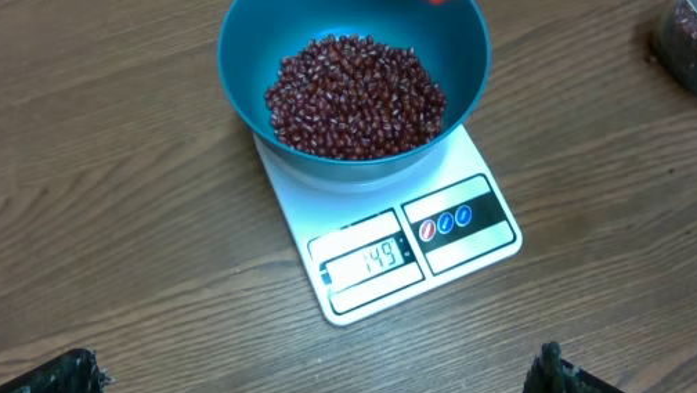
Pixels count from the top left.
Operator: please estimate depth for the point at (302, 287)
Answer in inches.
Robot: 12.7in
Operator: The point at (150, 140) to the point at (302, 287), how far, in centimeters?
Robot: 17.9cm
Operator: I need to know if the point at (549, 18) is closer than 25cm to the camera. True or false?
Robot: False
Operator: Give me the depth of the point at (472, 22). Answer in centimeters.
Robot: 29.8cm
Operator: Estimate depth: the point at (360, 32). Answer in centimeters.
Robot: 35.7cm
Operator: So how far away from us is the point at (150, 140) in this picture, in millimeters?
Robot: 368mm
